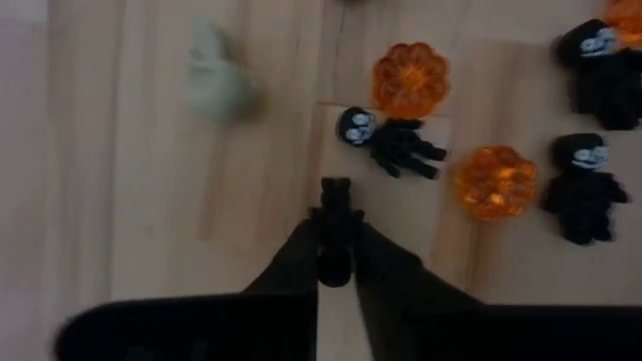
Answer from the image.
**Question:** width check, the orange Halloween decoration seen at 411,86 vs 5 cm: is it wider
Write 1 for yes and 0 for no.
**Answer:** 0

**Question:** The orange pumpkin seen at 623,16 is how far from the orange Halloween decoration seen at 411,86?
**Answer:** 6.7 cm

